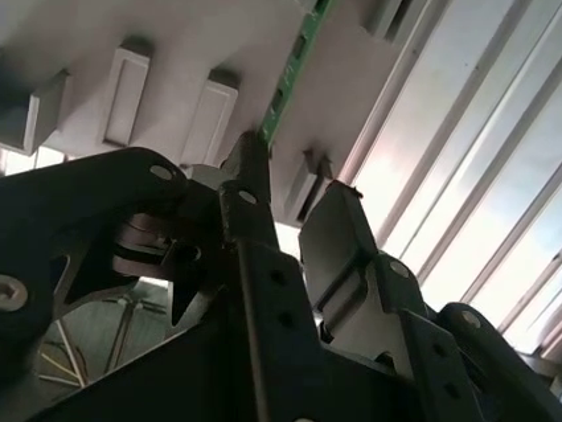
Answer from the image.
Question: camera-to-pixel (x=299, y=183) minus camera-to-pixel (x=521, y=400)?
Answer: 0.191 m.

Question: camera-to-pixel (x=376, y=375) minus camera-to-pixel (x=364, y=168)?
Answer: -0.224 m.

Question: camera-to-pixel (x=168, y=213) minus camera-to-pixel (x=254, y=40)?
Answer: -0.158 m.

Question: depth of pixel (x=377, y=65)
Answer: 0.277 m.

